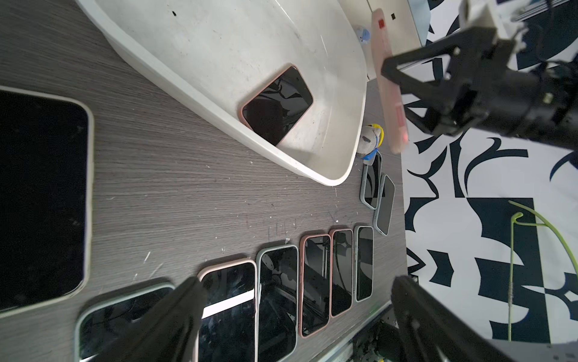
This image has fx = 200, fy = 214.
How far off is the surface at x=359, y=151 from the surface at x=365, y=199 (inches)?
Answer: 4.6 inches
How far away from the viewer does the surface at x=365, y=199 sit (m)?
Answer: 0.488 meters
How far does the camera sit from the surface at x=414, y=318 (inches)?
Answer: 3.2 inches
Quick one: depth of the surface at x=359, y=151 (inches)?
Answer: 17.5 inches
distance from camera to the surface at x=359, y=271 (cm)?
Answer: 44.8 centimeters
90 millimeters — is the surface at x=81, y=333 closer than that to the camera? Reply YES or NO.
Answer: NO
